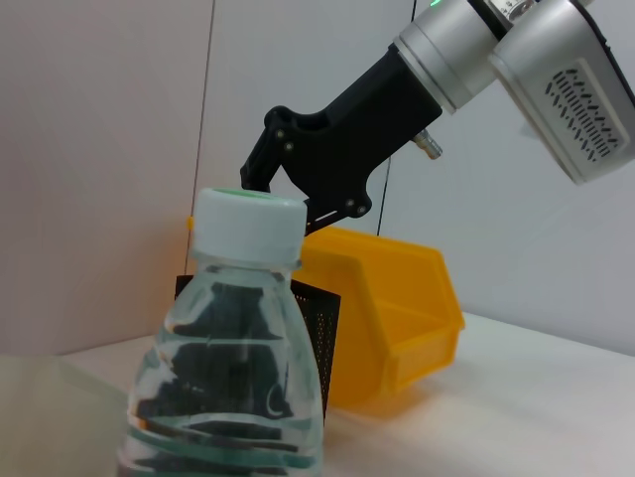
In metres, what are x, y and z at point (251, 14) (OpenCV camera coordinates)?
(-0.058, -0.222, 0.598)

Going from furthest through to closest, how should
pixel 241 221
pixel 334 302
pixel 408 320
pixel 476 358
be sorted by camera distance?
1. pixel 476 358
2. pixel 408 320
3. pixel 334 302
4. pixel 241 221

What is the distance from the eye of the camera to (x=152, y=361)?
0.550 ft

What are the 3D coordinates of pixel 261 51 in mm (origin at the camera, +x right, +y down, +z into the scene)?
(-50, -194, 620)

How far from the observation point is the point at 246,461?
0.519ft

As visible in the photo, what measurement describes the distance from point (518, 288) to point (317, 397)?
0.70m

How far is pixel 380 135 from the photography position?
344mm

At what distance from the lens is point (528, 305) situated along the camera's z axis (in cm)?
81.4

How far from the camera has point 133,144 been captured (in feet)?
1.68

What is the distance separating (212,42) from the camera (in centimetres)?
56.4

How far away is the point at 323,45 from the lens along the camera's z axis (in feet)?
2.31

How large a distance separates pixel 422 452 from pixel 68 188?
0.33m

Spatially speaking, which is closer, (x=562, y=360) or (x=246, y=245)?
(x=246, y=245)

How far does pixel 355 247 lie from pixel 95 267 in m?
0.23

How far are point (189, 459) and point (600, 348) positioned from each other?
0.72 metres

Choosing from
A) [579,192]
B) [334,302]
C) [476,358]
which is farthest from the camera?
[579,192]

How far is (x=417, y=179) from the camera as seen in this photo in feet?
2.88

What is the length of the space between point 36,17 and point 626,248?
688mm

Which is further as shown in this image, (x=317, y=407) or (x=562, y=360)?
(x=562, y=360)

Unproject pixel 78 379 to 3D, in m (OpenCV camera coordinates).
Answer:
(-0.127, 0.076, 0.333)

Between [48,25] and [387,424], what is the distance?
37.8 cm

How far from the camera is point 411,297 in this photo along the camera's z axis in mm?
547
